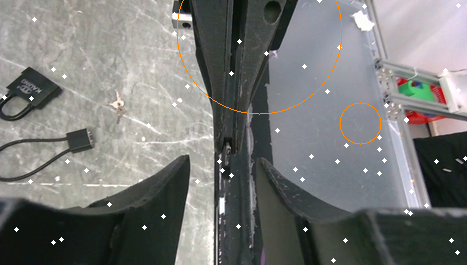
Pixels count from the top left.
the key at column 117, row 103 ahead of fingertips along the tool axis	0.24 m
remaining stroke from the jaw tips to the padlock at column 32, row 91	0.20 m
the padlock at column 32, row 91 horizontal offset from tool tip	left 0.31 m
